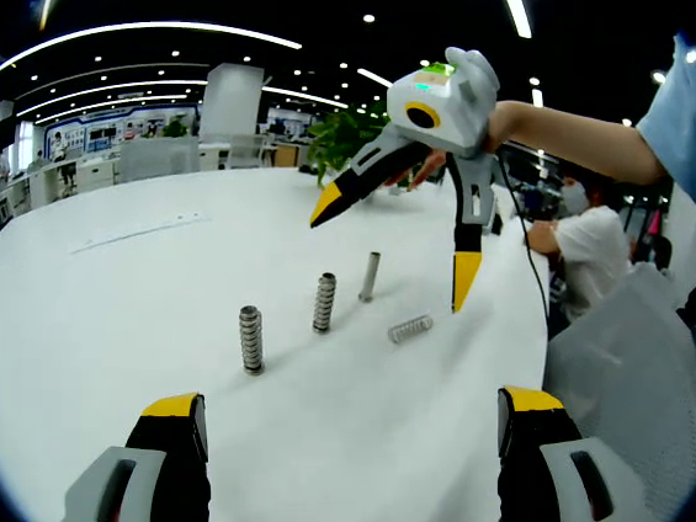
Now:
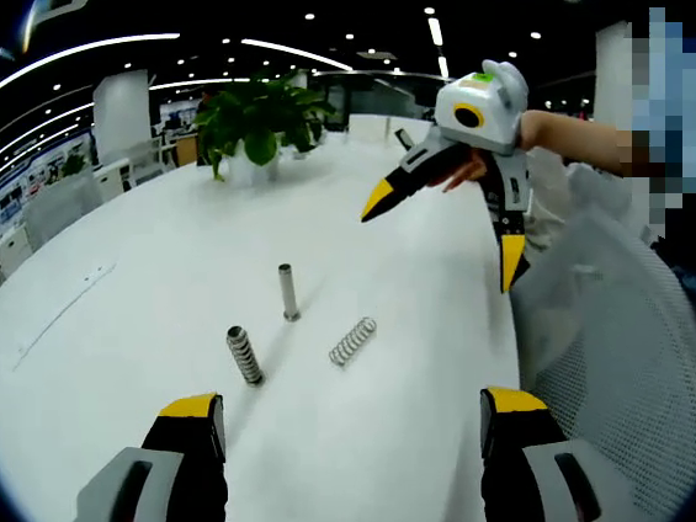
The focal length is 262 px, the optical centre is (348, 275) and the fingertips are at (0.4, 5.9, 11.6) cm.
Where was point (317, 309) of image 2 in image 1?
[387, 301]
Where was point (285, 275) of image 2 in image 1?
[374, 260]
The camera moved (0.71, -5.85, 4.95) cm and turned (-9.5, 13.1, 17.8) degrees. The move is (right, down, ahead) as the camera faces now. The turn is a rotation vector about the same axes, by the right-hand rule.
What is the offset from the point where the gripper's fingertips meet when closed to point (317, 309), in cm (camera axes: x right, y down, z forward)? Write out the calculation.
In image 1: (387, 301)
Lens distortion: small
Without the rotation = (387, 301) rotated by (9.5, -13.1, -17.8) degrees = (327, 254)
Parallax in y = 254 − 309 = -55 px
Pixels from centre = 254 − 275 = -21 px
Depth = (focal length × move down − pixels from centre × move ahead) ÷ parallax = (262 × (-5.85) − (-21) × 4.95) ÷ (-55) = (-1532.7 − (-103.95)) ÷ (-55) = -1428.75 ÷ (-55) = 26.0 cm
Right of the camera = (x − centre x) × depth ÷ focal length = (317 − 348) × 26.0 ÷ 262 = -3.1 cm
Down from the camera = (y − centre y) × depth ÷ focal length = (309 − 275) × 26.0 ÷ 262 = 3.4 cm
Offset = (right, down, depth) − fingertips = (-3.1, 3.4, 26.0) − (0.4, 5.9, 11.6) = (-3.5, -2.5, 14.4) cm
Between the fingers? no
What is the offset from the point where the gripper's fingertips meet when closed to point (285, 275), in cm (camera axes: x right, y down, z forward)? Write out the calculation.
In image 1: (374, 260)
Lens distortion: small
Without the rotation = (374, 260) rotated by (9.5, -13.1, -17.8) degrees = (302, 218)
Parallax in y = 218 − 275 = -57 px
Pixels from centre = 218 − 275 = -57 px
Depth = (focal length × move down − pixels from centre × move ahead) ÷ parallax = (262 × (-5.85) − (-57) × 4.95) ÷ (-57) = (-1532.7 − (-282.15)) ÷ (-57) = -1250.55 ÷ (-57) = 21.9 cm
Right of the camera = (x − centre x) × depth ÷ focal length = (285 − 348) × 21.9 ÷ 262 = -5.3 cm
Down from the camera = (y − centre y) × depth ÷ focal length = (275 − 275) × 21.9 ÷ 262 = 0.0 cm
Offset = (right, down, depth) − fingertips = (-5.3, 0.0, 21.9) − (0.4, 5.9, 11.6) = (-5.7, -5.9, 10.3) cm
Between the fingers? no
